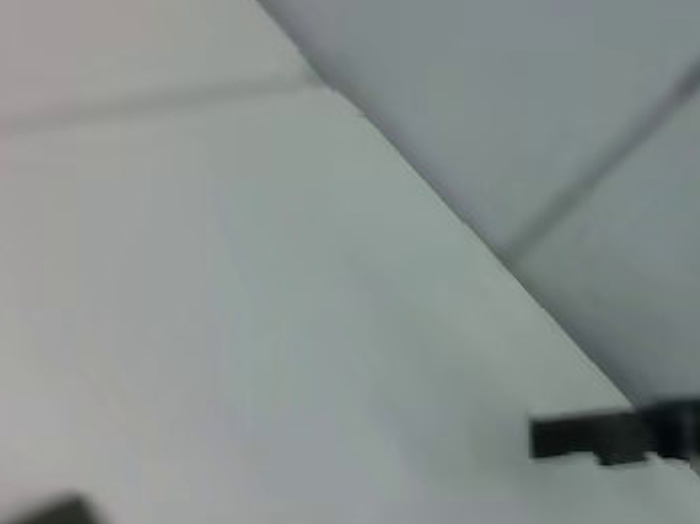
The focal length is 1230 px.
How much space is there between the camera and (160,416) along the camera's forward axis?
1.629 ft

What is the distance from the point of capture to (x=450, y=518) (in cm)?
56.8

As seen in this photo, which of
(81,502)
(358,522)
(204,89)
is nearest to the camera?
(81,502)

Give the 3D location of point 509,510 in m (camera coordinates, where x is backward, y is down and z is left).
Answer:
(-0.604, 0.124, -0.079)

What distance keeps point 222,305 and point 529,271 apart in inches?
10.94

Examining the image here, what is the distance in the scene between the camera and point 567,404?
2.359 feet

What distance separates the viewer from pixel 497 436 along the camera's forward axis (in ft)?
2.115

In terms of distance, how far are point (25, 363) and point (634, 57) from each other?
0.419 metres

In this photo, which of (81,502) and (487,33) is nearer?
(81,502)

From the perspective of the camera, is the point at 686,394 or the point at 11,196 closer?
the point at 11,196

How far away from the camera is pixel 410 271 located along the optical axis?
70.8 centimetres

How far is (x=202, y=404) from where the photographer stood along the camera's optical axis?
0.517m

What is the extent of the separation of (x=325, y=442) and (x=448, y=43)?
1.062 ft

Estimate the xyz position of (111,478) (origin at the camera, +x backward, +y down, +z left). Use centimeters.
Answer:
(-45.8, 7.9, 8.6)

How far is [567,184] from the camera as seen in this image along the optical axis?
765mm

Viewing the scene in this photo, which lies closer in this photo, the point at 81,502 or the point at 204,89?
the point at 81,502

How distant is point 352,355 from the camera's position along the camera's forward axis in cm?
61.1

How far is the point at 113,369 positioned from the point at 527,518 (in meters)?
0.229

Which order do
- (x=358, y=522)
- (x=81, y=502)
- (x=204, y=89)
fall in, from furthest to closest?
(x=204, y=89), (x=358, y=522), (x=81, y=502)

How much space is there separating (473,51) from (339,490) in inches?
13.46

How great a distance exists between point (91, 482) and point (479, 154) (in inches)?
16.02

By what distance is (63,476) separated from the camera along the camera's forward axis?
44.4cm

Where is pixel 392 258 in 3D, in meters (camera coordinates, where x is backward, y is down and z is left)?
(-0.705, -0.002, -0.024)
